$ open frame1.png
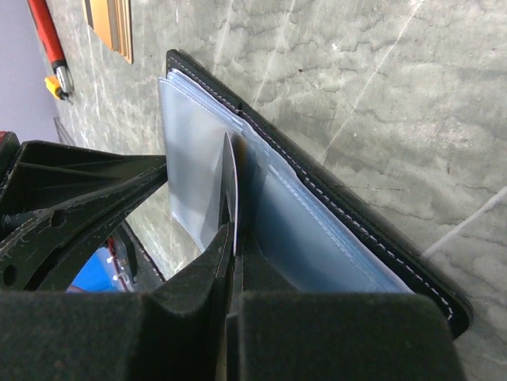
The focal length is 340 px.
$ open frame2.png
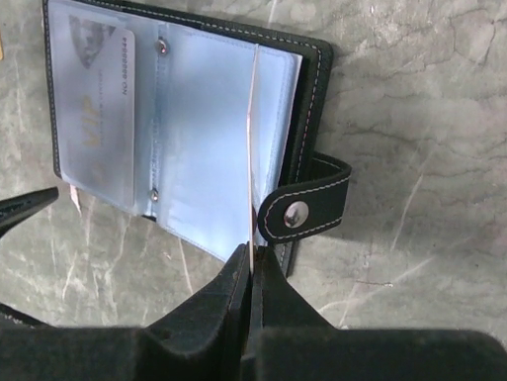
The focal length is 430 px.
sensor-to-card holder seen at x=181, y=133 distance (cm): 19.0
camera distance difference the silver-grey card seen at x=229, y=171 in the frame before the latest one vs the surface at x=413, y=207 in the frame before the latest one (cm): 5.4
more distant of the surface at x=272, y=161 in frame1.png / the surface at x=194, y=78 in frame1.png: surface at x=194, y=78 in frame1.png
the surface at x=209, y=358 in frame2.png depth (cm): 4.9
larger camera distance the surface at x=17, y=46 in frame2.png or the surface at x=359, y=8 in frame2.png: surface at x=17, y=46 in frame2.png
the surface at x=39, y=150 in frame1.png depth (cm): 18.7
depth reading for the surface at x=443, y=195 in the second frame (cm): 14.7
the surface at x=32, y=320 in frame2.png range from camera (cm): 34.6
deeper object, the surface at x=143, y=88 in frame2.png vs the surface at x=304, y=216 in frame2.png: surface at x=143, y=88 in frame2.png
